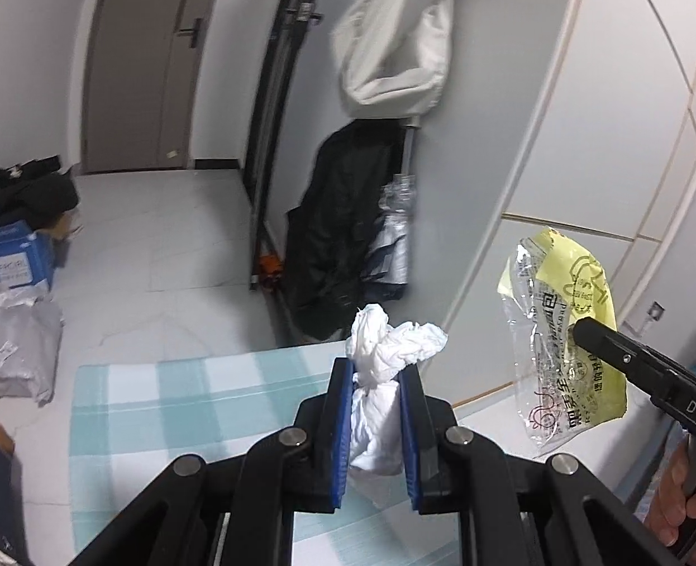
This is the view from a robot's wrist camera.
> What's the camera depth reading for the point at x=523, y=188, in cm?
44.4
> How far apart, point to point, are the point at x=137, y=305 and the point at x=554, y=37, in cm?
130.8
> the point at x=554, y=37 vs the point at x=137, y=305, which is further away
point at x=137, y=305
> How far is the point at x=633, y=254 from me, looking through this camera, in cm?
90.9
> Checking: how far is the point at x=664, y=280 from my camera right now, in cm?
118.7
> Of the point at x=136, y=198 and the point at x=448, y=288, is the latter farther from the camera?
No
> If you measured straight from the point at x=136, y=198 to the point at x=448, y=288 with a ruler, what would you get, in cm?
185.9
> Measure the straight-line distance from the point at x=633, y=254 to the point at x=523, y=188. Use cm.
88.7
